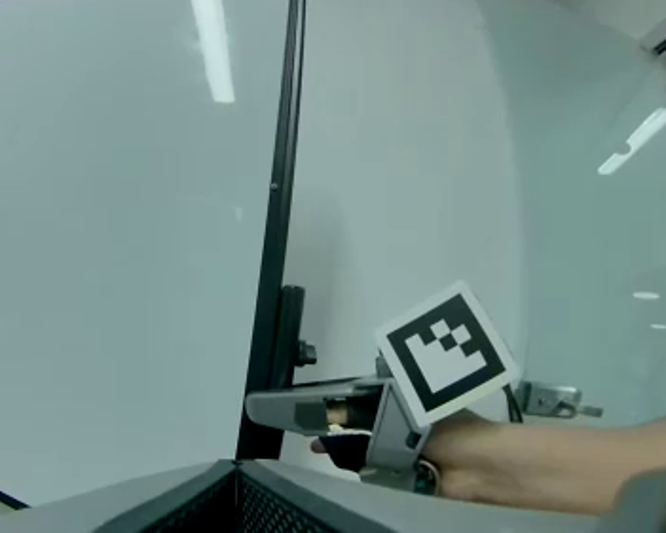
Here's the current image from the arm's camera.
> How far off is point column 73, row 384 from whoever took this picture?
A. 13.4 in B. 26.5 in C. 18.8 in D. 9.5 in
D. 9.5 in
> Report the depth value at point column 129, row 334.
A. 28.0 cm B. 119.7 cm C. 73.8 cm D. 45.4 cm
A. 28.0 cm
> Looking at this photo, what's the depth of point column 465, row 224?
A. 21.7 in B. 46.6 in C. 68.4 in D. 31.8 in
D. 31.8 in
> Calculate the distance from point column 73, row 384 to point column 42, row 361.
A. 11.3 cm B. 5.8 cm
B. 5.8 cm
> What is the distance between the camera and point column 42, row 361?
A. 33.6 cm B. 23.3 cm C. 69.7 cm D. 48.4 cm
B. 23.3 cm
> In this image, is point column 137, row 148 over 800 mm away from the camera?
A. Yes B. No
B. No
